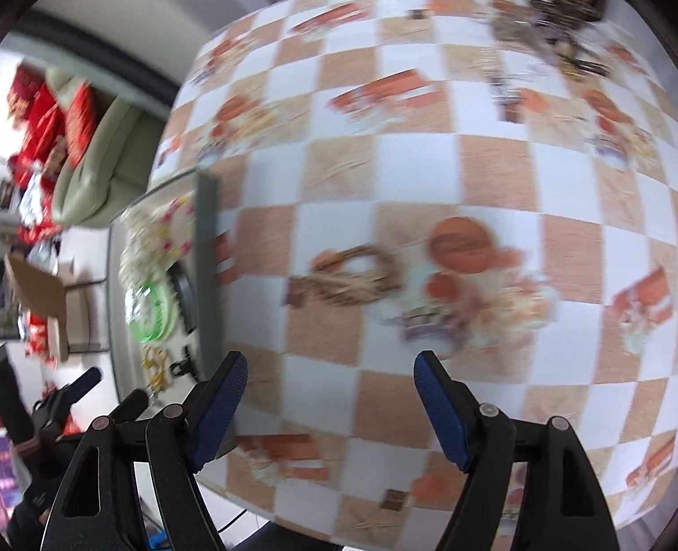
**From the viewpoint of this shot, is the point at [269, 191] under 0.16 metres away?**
nope

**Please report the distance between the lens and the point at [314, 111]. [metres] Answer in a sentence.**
I'd estimate 0.235 metres.

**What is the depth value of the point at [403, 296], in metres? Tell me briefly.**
0.195 metres, roughly.

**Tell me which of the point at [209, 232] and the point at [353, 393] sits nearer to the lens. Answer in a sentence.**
That's the point at [353, 393].

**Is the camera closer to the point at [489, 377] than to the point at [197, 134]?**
yep

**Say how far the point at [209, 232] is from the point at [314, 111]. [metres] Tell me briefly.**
Looks like 0.159 metres.

